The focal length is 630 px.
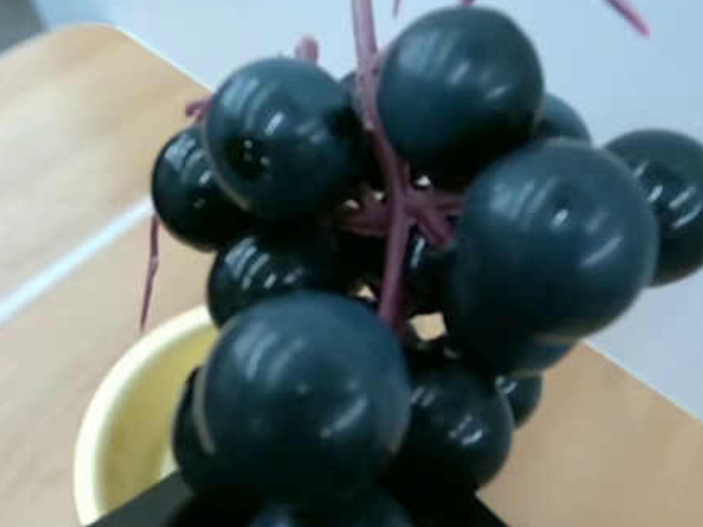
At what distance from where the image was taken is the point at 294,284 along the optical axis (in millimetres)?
91

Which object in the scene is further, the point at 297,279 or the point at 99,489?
the point at 99,489

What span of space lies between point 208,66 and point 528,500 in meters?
0.41

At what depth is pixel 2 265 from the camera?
44.0 cm

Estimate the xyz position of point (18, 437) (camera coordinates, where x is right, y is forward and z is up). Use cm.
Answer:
(-19.3, 37.0, -10.2)

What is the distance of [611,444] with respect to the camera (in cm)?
37.0

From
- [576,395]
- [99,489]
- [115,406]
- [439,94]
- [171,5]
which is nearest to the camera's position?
[439,94]

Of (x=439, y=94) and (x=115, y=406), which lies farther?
(x=115, y=406)

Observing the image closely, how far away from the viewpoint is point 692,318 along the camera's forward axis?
33.3 cm

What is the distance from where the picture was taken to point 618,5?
25.0cm

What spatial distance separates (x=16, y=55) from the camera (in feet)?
1.85

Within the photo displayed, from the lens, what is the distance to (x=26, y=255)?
44.5 centimetres

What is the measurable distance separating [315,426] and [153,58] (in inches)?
22.11

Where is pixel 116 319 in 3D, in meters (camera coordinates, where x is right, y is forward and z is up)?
(-0.153, 0.417, -0.037)

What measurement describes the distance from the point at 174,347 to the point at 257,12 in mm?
237

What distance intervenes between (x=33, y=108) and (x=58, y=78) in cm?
3.9

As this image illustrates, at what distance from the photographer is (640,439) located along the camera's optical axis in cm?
37.3

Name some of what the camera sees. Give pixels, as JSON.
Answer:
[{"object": "grapes", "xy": [503, 250]}]
